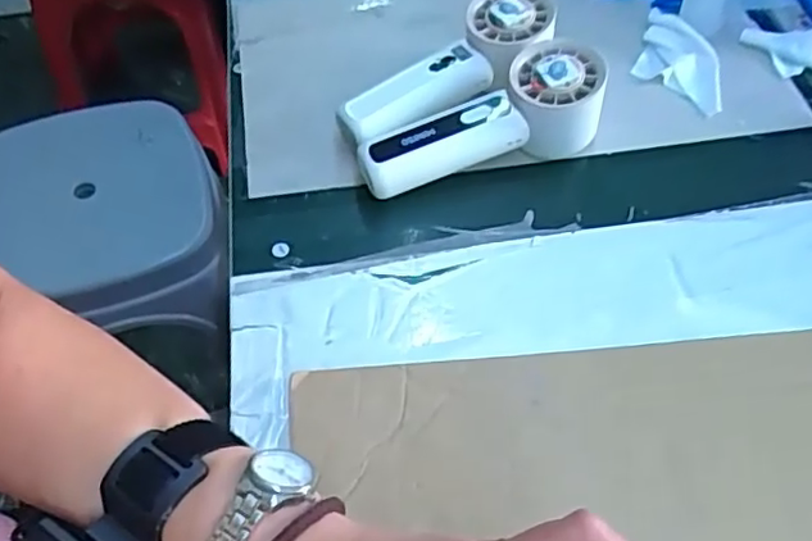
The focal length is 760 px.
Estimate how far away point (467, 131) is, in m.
0.449
